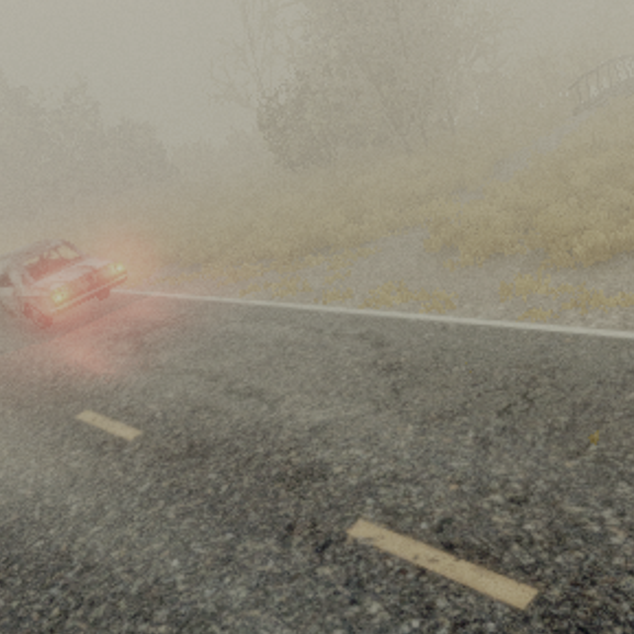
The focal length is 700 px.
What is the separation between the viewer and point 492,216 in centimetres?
1268

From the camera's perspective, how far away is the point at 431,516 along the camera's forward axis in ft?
16.4

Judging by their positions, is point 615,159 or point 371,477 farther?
point 615,159

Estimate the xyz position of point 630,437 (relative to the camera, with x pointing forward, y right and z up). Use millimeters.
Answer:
(5234, 2379, -924)

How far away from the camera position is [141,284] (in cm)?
1601

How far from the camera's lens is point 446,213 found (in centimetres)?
1282

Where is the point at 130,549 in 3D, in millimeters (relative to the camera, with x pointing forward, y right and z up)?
(5731, -1535, -1931)

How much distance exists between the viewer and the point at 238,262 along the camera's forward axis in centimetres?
1558

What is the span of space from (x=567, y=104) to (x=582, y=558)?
67.9 feet

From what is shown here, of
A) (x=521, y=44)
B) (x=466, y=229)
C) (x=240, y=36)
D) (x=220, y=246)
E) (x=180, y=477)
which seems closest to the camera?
(x=180, y=477)

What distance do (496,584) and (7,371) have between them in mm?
9704

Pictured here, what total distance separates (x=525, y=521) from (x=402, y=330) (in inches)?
166

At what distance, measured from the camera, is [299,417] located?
279 inches

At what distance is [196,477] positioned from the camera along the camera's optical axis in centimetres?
652

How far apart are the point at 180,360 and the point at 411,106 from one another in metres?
13.9

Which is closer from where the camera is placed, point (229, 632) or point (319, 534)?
point (229, 632)

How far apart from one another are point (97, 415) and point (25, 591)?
320 centimetres

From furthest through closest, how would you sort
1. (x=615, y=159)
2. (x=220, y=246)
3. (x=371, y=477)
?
(x=220, y=246)
(x=615, y=159)
(x=371, y=477)

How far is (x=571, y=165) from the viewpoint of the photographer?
13216 mm

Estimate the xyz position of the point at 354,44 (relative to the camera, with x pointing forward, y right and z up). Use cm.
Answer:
(2042, 108, 770)

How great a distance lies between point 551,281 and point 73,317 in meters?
9.34

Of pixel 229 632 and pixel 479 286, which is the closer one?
pixel 229 632
